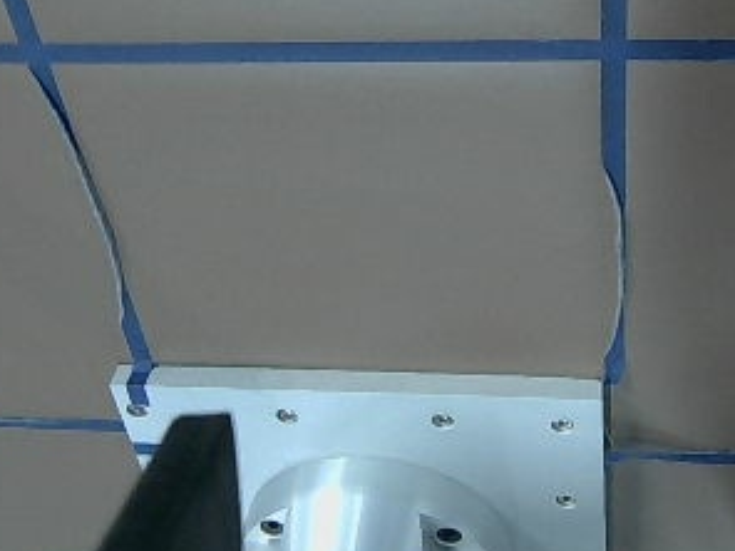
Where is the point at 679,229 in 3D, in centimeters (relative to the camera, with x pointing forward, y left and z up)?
(48.9, -13.3, 1.9)

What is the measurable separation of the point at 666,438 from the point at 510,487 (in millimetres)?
84

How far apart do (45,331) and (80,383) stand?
39 mm

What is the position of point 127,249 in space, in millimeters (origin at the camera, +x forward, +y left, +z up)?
(558, 111, 13)

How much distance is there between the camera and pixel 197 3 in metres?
0.46

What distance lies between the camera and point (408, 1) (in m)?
0.44

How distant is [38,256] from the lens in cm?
57.3

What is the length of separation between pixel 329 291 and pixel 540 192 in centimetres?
11.9

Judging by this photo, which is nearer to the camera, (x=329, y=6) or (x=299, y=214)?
(x=329, y=6)

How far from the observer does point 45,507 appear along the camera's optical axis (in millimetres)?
718

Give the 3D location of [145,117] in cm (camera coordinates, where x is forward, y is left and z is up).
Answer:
(50.2, 9.4, 6.7)

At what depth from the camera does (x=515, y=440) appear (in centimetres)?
58.1

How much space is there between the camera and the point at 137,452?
649 mm

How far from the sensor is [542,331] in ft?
1.79

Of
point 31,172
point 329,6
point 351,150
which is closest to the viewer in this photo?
point 329,6

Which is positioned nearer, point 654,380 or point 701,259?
point 701,259

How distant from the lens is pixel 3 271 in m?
0.58

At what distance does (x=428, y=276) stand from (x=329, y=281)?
48 mm

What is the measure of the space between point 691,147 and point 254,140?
0.18m

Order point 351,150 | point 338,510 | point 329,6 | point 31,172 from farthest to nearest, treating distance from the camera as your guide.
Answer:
point 338,510 > point 31,172 > point 351,150 > point 329,6

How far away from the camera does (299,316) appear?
56.9 centimetres

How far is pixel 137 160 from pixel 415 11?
0.15m
